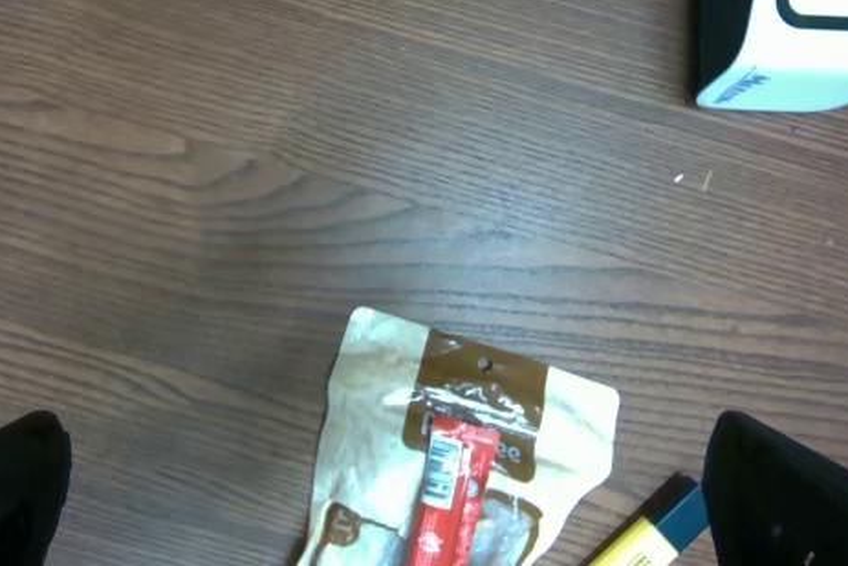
Q: Scanning this image right to left, as in Arabic, would you reach the highlighter at <671, 522> after or before the centre?
A: before
Q: If air were blown at the highlighter at <671, 522> from the photo's middle outward, which way would the highlighter at <671, 522> be pushed, left or right?
A: right
